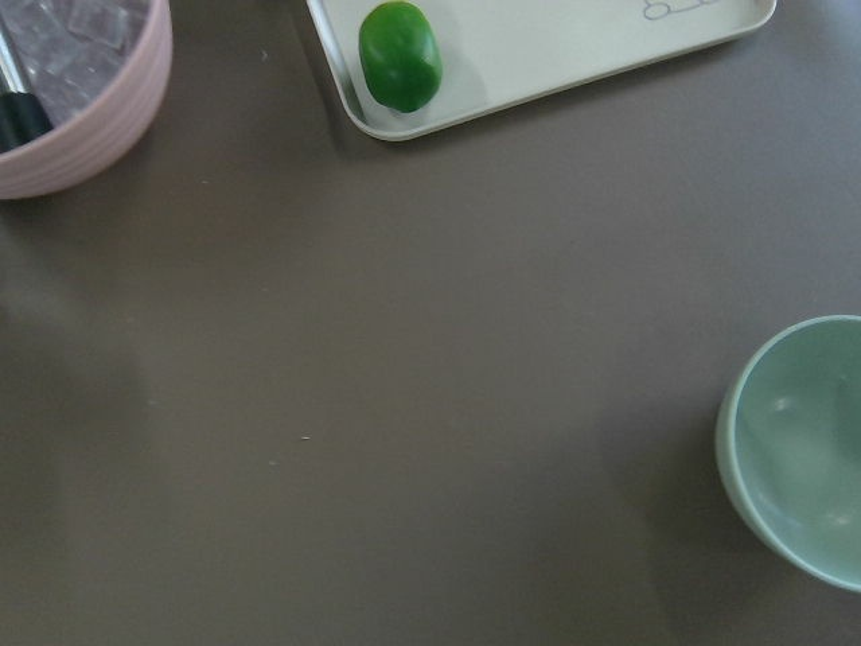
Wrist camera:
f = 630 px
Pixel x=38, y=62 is 5.1 cm above the table.
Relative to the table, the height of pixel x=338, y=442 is 0.0 cm.
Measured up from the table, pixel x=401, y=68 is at 4.0 cm.
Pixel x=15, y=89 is 7.9 cm above the table.
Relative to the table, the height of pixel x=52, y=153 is 8.3 cm.
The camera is 35.8 cm above the table.
